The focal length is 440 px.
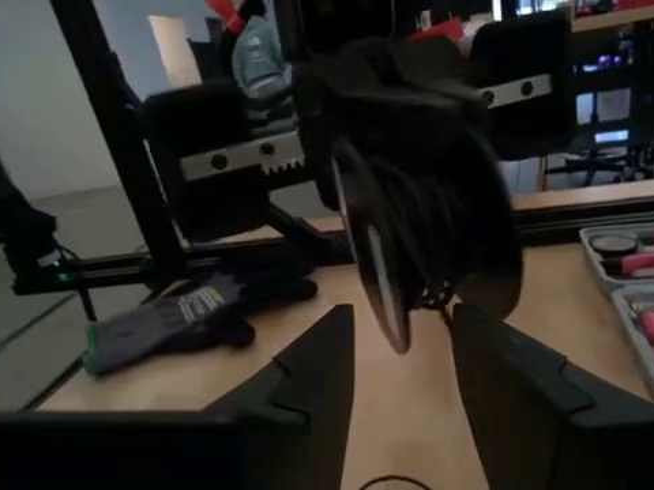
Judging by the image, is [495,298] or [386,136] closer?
[495,298]

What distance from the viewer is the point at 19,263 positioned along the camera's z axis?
2.262ft

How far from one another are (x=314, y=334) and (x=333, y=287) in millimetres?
429

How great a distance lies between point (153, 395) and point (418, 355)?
23.8 cm

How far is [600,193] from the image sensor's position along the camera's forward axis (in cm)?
58.9

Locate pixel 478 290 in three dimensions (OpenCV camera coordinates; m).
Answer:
(0.042, 0.013, 0.120)

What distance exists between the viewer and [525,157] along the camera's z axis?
20.3 cm

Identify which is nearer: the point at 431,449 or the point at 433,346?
the point at 431,449

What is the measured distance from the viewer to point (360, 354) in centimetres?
39.1

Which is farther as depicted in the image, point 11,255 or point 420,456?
point 11,255

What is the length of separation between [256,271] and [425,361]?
243 mm

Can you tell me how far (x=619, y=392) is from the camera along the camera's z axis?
6.0 centimetres

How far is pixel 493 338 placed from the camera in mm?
81

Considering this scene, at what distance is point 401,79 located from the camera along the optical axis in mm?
158

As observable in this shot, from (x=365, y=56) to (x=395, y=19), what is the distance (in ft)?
0.13

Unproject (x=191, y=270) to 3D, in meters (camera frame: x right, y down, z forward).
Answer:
(-0.188, 0.035, 0.633)

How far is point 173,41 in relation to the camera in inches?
190.79

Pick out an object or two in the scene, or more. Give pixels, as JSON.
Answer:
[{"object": "cable spool", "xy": [386, 259]}]
